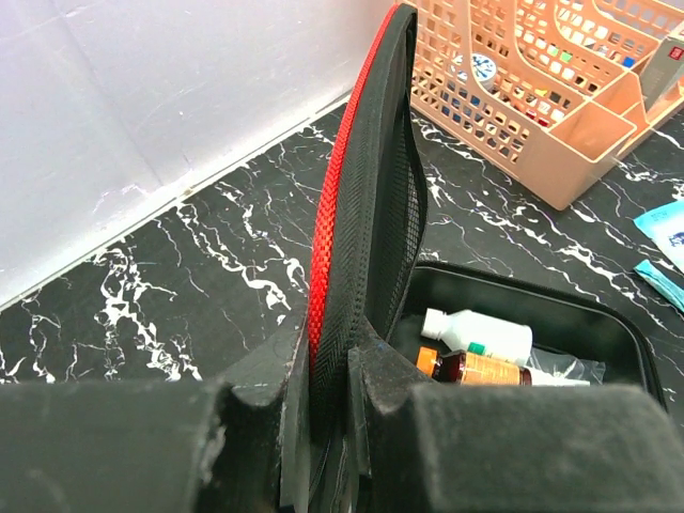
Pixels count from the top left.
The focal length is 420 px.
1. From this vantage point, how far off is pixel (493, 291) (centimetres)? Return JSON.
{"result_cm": 39.2}
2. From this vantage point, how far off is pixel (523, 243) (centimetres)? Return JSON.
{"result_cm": 50.3}
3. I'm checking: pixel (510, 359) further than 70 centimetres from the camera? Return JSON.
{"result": false}
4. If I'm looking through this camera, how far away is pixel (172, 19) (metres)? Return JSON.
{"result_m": 0.439}
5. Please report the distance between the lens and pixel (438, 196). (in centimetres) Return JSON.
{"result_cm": 54.5}
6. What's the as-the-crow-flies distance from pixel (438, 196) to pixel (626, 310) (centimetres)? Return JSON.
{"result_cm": 24.8}
